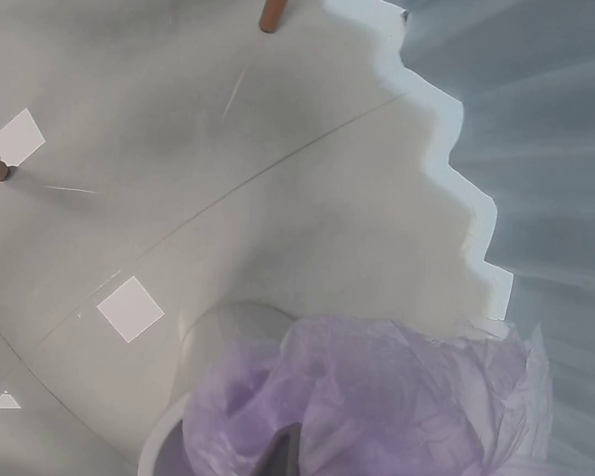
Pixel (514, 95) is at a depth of 35.9cm.
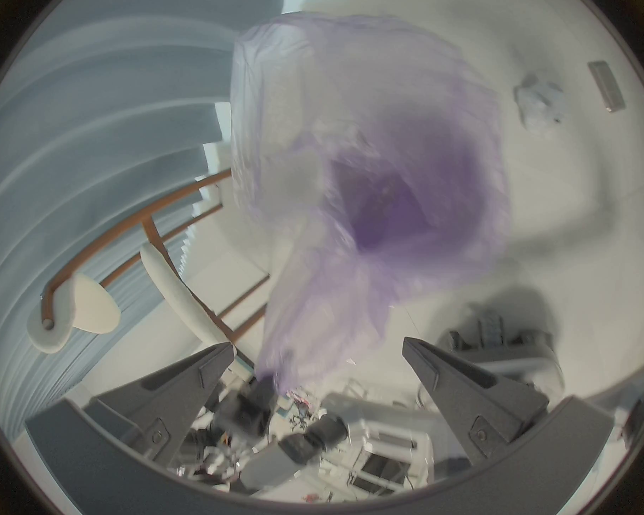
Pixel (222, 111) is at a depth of 47.6cm.
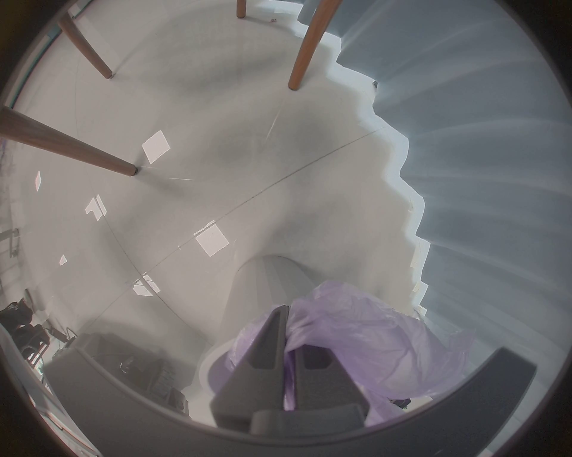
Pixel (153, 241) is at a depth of 28.9cm.
